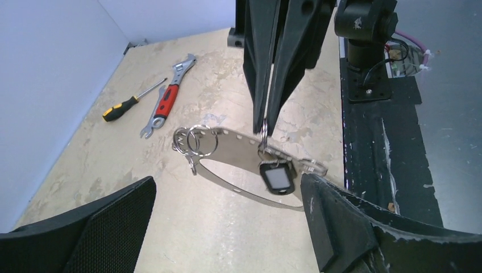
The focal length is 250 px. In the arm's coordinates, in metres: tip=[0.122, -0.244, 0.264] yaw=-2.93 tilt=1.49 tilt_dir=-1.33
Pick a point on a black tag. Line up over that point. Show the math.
Black tag: pixel (275, 170)
Going straight down, the gripper lands at: (298, 258)
Gap right in the image ≈ 0.023 m (measured in the arm's xy plane; from this camera angle, the point appears left of the landing spot)
Gap up in the image ≈ 0.013 m
Image right, in the arm's axes = (cos(yaw), sin(yaw)) = (cos(-2.93), sin(-2.93)) = (-0.978, -0.210)
Image up, in the arm's axes = (-sin(yaw), cos(yaw)) = (0.210, -0.978)
Move = gap right × image right + gap up × image up = 0.023 × (-0.978, -0.210) + 0.013 × (0.210, -0.978) = (-0.020, -0.018) m
Target = tip + move = (0.122, -0.244) + (-0.020, -0.018) = (0.102, -0.262) m
Length of the move = √((-0.020)² + (-0.018)²) = 0.027 m
Lined up before the move (within 0.02 m)? 0.027 ≥ 0.02, so no
